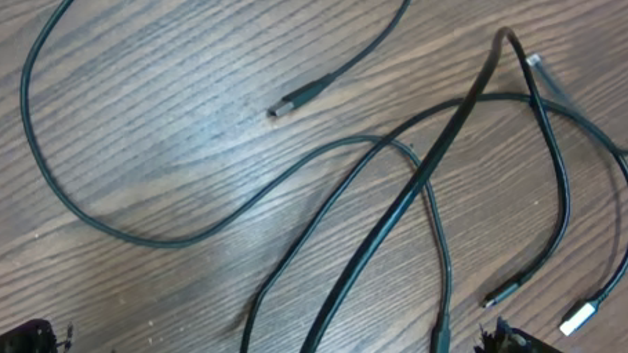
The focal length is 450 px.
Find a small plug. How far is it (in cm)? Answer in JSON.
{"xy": [583, 312], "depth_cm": 33.0}
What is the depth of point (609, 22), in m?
0.345
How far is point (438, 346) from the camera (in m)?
0.310
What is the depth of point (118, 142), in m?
0.280
